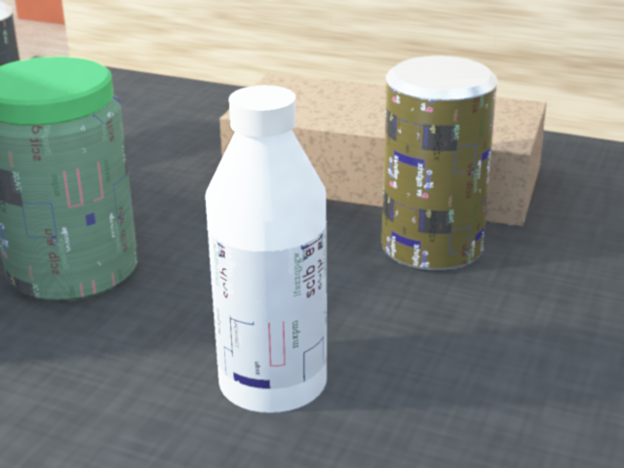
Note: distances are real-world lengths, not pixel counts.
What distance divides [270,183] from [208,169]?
1.037 feet

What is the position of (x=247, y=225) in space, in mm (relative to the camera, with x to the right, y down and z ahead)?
(-30, -4, 454)

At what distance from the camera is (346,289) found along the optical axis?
1.995ft

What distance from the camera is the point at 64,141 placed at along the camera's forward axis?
1.787ft

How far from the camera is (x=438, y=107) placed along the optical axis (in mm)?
566

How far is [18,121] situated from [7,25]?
16.4 cm

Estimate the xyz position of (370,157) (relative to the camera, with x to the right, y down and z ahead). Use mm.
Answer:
(40, -53, 686)

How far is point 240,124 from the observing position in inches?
17.61

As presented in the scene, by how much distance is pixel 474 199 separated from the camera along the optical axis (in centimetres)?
60.3

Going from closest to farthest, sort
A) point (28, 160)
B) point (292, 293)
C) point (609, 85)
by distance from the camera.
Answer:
1. point (292, 293)
2. point (28, 160)
3. point (609, 85)

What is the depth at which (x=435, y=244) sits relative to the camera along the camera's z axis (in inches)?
24.01

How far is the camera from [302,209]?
0.457 metres

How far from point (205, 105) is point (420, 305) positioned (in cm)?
36.1

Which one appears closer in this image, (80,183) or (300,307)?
(300,307)

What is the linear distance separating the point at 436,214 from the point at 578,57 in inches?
12.90

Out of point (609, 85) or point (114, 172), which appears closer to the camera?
point (114, 172)

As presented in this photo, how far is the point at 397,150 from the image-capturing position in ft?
1.948

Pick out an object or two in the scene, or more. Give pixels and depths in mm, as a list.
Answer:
- can [437, 161]: 583 mm
- jar [63, 180]: 555 mm
